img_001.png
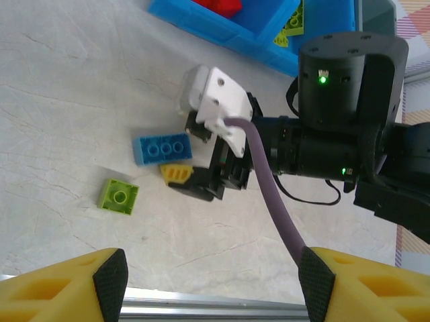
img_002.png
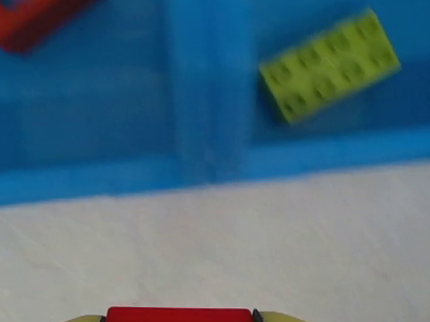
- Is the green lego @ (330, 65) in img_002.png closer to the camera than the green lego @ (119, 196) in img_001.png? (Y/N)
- Y
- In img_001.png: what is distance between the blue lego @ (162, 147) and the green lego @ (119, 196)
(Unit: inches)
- about 2.8 inches
